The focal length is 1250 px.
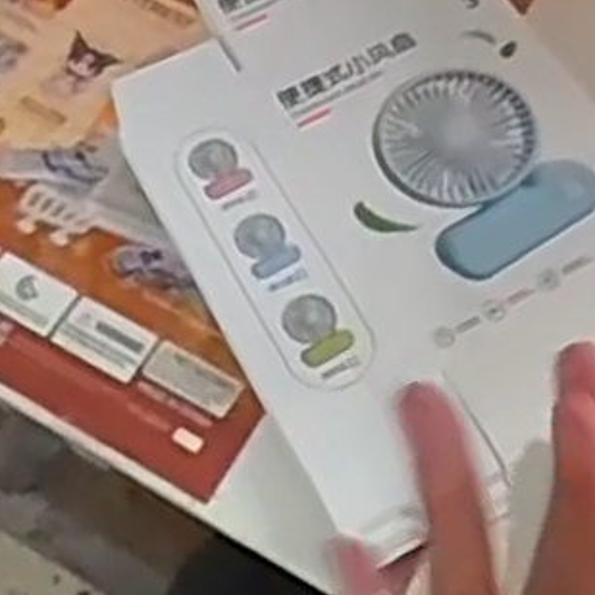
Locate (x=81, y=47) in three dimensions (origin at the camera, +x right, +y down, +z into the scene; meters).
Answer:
(-0.094, -0.108, 0.539)

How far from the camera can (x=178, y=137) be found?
50.0 cm

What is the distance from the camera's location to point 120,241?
1.623ft

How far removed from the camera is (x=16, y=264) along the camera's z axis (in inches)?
19.38

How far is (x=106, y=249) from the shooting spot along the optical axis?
0.494m

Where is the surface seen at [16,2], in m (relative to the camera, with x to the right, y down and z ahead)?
(-0.124, -0.130, 0.549)

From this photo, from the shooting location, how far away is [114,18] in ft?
1.785

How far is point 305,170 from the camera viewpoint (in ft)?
1.602

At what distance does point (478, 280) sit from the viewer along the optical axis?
459 mm

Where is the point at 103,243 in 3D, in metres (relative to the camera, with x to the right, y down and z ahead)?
(-0.077, -0.021, 0.495)

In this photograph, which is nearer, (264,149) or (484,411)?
(484,411)

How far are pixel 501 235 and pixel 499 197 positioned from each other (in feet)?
0.055

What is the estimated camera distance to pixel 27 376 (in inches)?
18.53

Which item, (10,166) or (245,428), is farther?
(10,166)

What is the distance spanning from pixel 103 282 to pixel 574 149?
0.189 m

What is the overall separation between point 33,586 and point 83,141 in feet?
2.357

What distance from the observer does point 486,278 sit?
1.508 ft

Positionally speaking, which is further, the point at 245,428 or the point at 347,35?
the point at 347,35

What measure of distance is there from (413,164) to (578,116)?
6.7 centimetres

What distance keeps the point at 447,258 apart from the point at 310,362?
0.065 metres

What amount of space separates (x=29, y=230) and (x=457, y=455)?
0.294 m
